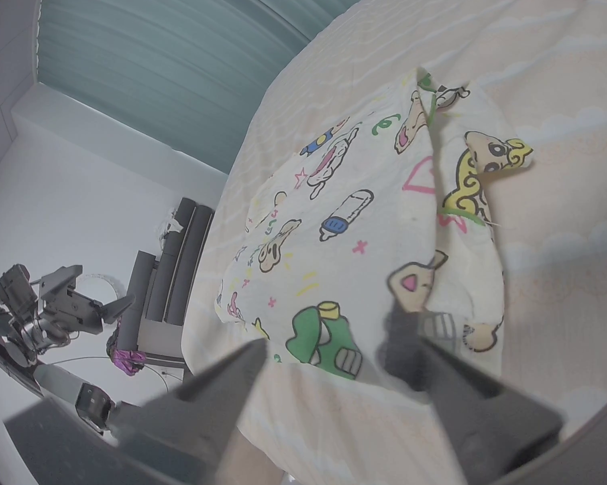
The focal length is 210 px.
I wonder if the point at [257, 90] is further away from the camera than the point at [363, 286]. Yes.
Estimate depth: the point at [330, 120]. Report lengths in cm. 28.2
Let me know the depth of the point at [231, 88]. Report lengths in cm. 132.6
How far from the camera would you say the point at [423, 246] is? Report lengths in cm. 7.5
I want to know how far the point at [321, 216] is from the camera. Report lengths in cm. 13.2
Please estimate how far the point at [257, 90] lies from the point at [267, 130]. Report lengths in cm. 114.2
please estimate depth for the point at [267, 130]
Report lengths in cm. 57.5
